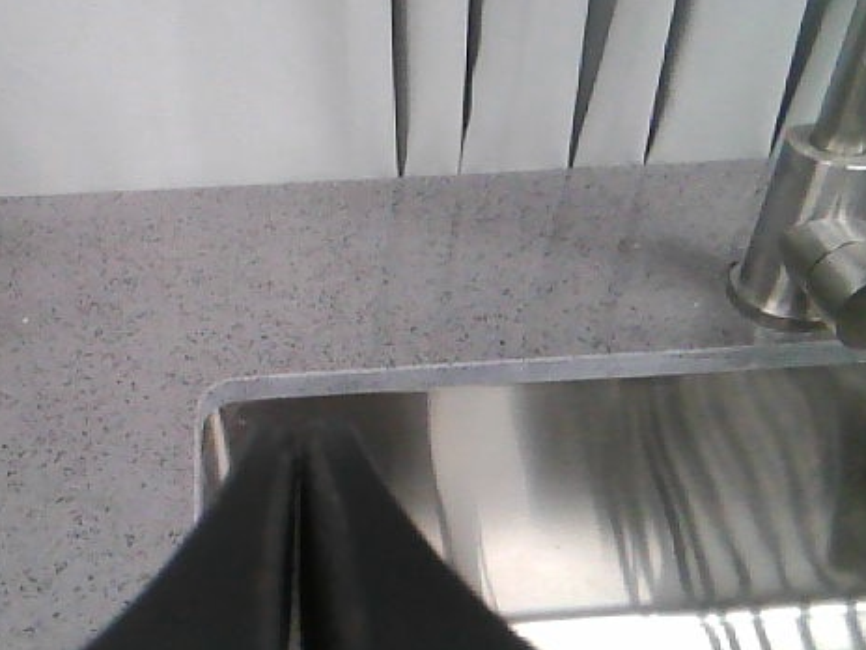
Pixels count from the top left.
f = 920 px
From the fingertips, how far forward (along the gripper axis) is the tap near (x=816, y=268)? approximately 28.4 cm
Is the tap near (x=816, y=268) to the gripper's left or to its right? right
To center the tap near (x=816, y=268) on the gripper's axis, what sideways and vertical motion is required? 23.7 cm right, 8.5 cm down
